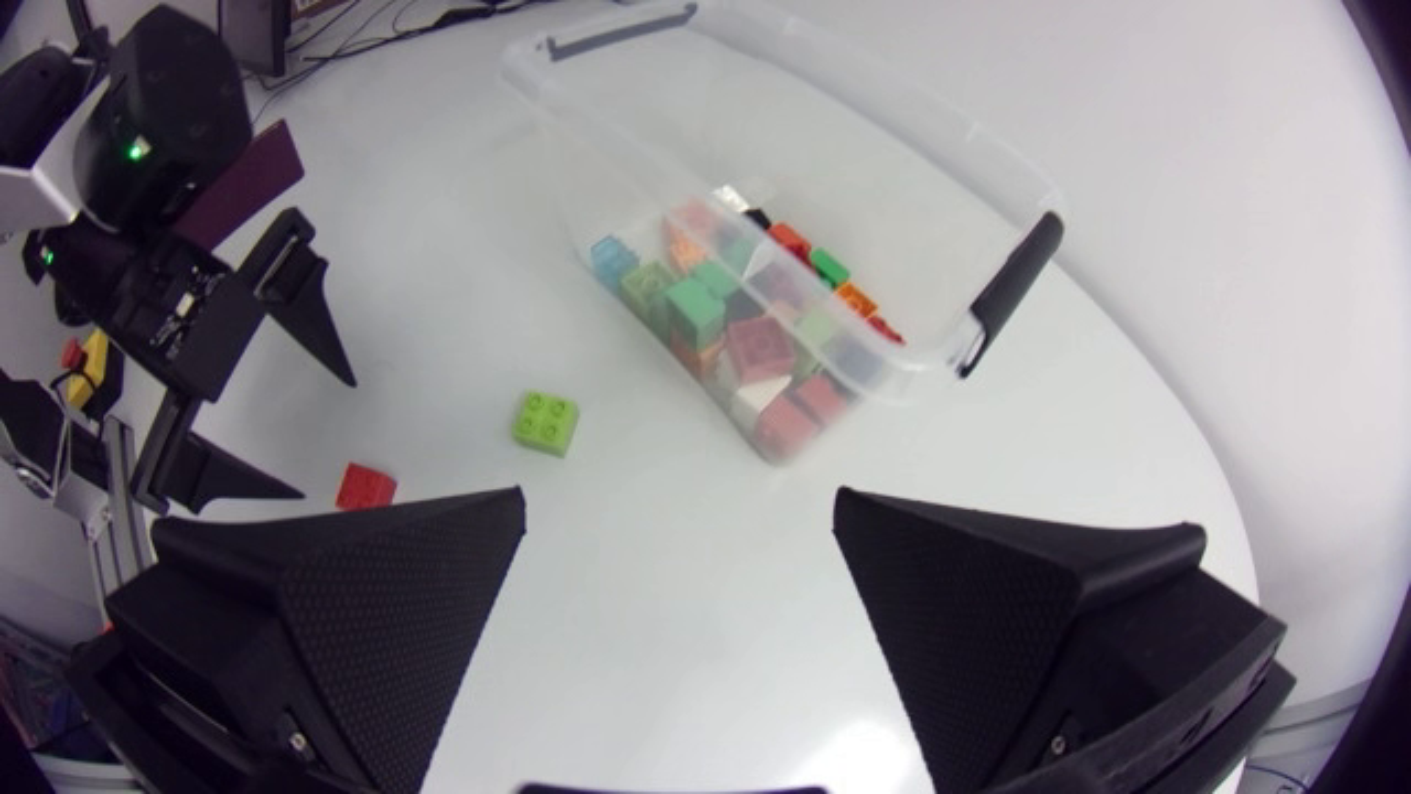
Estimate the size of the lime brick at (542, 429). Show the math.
Real size ≈ 3.6 cm
Edge pixels: (535, 451), (554, 394)
Size in pixels = √((554 - 535)² + (451 - 394)²) = 60 px
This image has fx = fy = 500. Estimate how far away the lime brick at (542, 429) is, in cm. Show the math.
Distance = focal length × real size / size in pixels = 500 × 3.6 / 60 = 30.0 cm
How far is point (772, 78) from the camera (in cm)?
30.5
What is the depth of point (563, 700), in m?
0.230
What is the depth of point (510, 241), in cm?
38.7
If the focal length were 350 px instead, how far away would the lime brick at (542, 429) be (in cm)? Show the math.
Distance = focal length × real size / size in pixels = 350 × 3.6 / 60 = 21.0 cm
